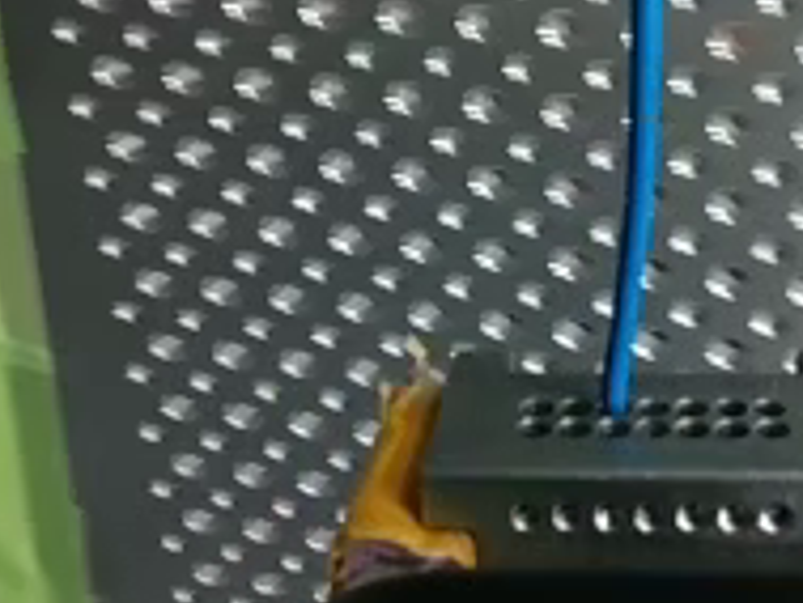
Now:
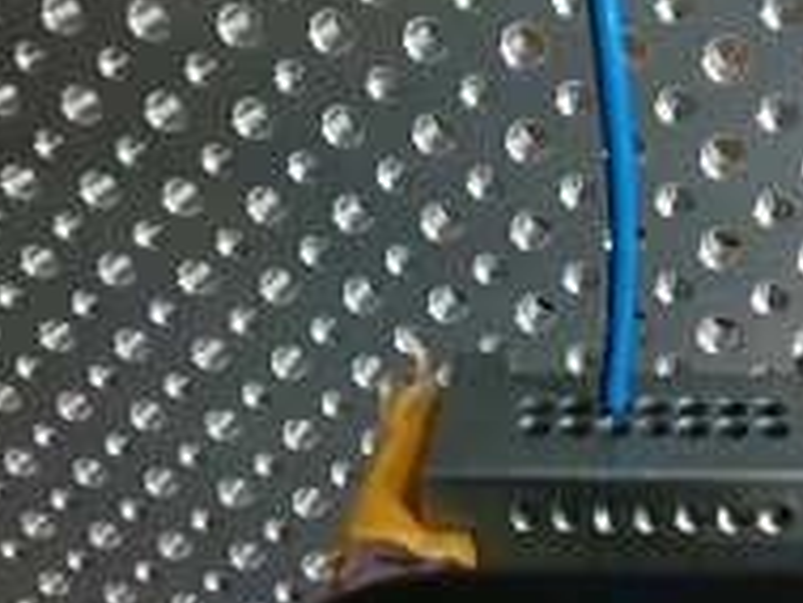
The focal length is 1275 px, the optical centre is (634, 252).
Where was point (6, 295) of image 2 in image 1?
[186, 318]
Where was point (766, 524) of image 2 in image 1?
moved
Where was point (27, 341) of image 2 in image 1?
[203, 359]
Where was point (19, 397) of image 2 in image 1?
[197, 408]
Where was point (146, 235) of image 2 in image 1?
[313, 271]
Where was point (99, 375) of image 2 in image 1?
[263, 390]
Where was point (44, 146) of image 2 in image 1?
[231, 195]
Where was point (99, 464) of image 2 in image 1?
[257, 468]
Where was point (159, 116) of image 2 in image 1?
[332, 172]
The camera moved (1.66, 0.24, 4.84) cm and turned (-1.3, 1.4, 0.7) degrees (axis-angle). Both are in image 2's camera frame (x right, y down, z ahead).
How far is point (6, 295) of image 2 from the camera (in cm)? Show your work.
Match in image 1: (186, 318)
Lens distortion: small
With the camera's turn undone = (186, 318) rotated by (1.3, -1.4, -0.7) degrees = (152, 295)
Shift in x = 152 - 6 = 146 px
Pixels from centre = 152 - 634 = -482 px
Depth = (focal length * move right - pixels from centre * move ahead) / shift = (1275 * 1.66 - (-482) * 4.84) / 146 = (2116.5 - (-2332.88)) / 146 = 4449.38 / 146 = 30.5 cm
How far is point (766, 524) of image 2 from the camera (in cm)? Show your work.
Match in image 1: it moved, so can't triangulate
Depth by eye ≈ 11.6 cm
